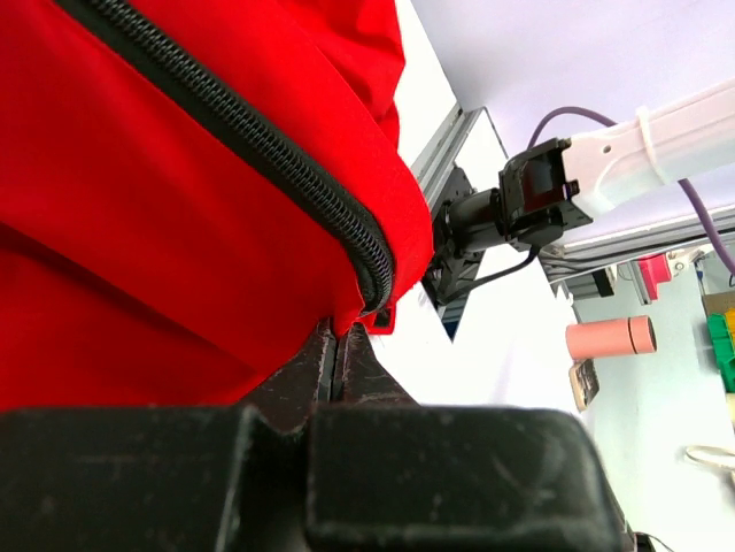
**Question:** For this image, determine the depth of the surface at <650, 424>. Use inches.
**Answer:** 84.1 in from the camera.

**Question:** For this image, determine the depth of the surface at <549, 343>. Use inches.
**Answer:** 29.4 in from the camera.

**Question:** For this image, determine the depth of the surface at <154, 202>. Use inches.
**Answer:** 6.6 in from the camera.

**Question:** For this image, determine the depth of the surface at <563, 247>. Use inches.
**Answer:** 30.8 in from the camera.

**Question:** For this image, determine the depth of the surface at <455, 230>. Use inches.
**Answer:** 19.5 in from the camera.

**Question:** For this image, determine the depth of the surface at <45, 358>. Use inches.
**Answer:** 7.0 in from the camera.

